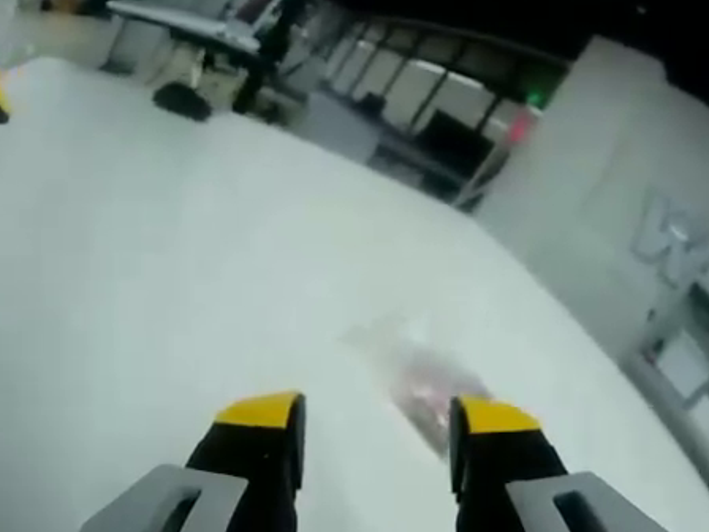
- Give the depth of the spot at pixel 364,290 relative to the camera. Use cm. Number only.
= 31
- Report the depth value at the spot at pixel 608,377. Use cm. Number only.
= 53
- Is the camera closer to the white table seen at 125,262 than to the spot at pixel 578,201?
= yep
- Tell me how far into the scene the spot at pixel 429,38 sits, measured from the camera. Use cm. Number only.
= 371
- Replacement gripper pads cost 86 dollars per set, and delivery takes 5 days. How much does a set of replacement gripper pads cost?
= 86 dollars
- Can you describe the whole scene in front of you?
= I'm looking across a large white surface, with the yellow-tipped black fingers of my gripper at the bottom and a blurry, partly see-through item with some reddish colour lying near them. Behind it is a tilted view of a room with desks, dark equipment and a row of window-like panels. A pale wall or partition stands on the right, and the top right is very dark.
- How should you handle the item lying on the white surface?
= Gently, with a light grip
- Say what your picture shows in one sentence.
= A tilted, blurry view from my wrist shows my open gripper over a white surface with a small reddish, partly clear item on it and a workspace in the background.
